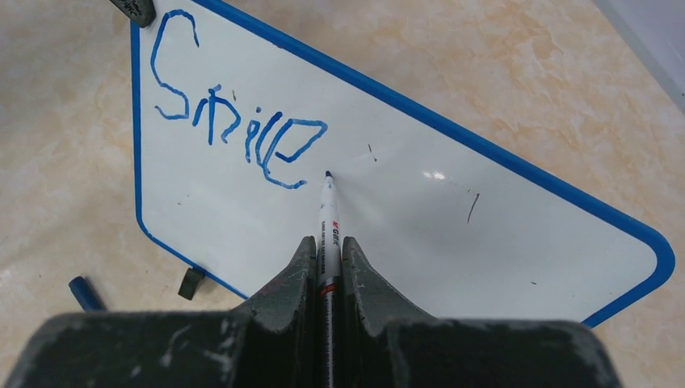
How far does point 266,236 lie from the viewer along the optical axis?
0.821 ft

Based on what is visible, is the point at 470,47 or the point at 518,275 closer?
the point at 518,275

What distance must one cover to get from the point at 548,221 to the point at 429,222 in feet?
0.193

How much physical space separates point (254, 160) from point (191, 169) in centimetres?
5.5

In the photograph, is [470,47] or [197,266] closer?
[197,266]

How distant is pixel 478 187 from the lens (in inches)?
6.90

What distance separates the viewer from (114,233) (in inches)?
12.72

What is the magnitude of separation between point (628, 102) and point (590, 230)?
0.293m

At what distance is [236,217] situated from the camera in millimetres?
252

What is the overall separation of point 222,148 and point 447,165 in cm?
13.8

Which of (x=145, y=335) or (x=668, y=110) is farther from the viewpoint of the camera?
(x=668, y=110)

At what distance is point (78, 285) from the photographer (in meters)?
0.306

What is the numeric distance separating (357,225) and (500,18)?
12.26 inches

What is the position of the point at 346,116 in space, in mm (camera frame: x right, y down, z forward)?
(2, -41, 181)

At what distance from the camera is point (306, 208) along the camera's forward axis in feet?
0.734

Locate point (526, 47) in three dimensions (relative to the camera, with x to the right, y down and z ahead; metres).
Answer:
(0.197, -0.160, 0.371)

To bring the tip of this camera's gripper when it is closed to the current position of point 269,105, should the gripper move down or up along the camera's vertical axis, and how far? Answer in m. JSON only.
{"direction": "up", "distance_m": 0.071}

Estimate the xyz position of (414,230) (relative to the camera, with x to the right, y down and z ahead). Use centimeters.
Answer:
(4.2, 2.0, 20.2)

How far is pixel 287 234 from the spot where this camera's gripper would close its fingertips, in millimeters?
99

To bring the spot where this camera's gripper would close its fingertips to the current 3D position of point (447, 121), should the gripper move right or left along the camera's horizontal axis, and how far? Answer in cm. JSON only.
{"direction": "right", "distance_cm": 5.4}

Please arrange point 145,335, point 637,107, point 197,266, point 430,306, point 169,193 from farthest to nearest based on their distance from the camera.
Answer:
point 637,107 > point 197,266 > point 169,193 > point 430,306 > point 145,335

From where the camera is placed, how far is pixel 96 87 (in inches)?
13.65

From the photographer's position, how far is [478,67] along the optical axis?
1.198 ft

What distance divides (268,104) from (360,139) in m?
0.055

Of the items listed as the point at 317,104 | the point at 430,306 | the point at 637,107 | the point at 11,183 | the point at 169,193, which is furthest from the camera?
the point at 637,107

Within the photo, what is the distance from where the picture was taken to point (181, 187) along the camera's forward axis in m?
0.255

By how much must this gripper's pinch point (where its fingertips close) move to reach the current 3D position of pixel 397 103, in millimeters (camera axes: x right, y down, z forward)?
(31, -65, 19)
